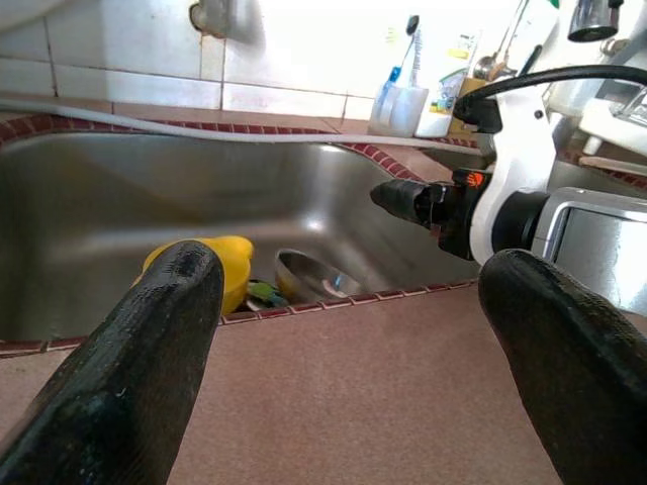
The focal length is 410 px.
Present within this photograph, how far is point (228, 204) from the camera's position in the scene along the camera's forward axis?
52.2 cm

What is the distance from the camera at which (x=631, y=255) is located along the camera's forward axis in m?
0.20

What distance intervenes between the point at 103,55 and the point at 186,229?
217mm

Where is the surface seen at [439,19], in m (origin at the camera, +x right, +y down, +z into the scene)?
(0.153, -0.314, 0.560)

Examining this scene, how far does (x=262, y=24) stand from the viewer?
0.51 metres

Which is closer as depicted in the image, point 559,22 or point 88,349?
point 88,349

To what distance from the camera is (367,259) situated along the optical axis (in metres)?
0.53

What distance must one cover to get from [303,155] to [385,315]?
33.5cm

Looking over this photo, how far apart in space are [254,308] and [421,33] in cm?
45.8

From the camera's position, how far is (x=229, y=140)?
478mm

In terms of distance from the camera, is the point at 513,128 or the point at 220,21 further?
the point at 220,21

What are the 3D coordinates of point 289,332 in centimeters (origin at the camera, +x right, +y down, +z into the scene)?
(-2.0, 4.6, 21.3)

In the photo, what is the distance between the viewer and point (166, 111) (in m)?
0.49

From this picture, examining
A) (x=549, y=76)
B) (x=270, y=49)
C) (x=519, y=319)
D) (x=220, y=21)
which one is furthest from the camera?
(x=270, y=49)

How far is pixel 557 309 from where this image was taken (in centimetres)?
7.4

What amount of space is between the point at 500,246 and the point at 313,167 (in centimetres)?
33.4

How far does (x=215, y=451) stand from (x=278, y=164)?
1.350 feet

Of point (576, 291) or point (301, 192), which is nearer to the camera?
point (576, 291)

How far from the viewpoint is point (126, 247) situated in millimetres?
468

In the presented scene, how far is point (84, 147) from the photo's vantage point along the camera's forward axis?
41.2 cm

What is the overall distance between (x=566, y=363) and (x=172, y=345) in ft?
0.22

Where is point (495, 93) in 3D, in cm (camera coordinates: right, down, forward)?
(10.0, -9.1, 24.2)

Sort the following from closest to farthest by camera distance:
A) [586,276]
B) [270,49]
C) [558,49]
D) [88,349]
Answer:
1. [88,349]
2. [586,276]
3. [270,49]
4. [558,49]
